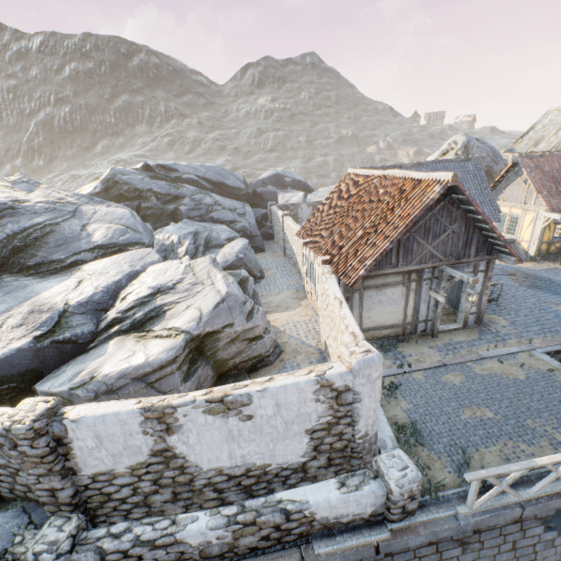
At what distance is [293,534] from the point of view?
5.63 m

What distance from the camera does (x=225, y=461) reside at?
19.4ft

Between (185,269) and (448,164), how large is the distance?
49.0 feet

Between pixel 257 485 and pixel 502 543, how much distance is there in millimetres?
5538

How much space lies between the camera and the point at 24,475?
5118 mm

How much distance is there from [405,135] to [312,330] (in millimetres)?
84719

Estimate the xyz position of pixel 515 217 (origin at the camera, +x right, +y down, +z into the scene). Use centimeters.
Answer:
(1476, -394, 1926)

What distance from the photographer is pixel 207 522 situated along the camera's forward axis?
17.4 ft

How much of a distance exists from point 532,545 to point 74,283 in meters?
15.4

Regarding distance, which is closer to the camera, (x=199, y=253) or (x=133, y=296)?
(x=133, y=296)

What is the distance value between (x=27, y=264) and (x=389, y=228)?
47.0 feet

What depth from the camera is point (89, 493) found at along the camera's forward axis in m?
5.59

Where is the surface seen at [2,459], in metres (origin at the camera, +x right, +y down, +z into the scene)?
(-5.12, 3.30, 5.36)

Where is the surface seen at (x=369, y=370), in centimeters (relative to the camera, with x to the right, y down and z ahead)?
(170, 173, 572)

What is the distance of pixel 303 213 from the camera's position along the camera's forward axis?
1117 inches

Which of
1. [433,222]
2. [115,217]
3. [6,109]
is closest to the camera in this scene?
[433,222]

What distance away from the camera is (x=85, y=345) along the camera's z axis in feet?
30.0

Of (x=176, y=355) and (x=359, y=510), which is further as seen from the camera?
(x=176, y=355)

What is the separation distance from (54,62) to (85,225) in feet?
321

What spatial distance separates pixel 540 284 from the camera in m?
15.4

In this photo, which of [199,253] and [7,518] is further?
[199,253]

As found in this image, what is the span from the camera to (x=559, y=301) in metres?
13.7

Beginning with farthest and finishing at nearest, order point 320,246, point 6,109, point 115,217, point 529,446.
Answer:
1. point 6,109
2. point 115,217
3. point 320,246
4. point 529,446
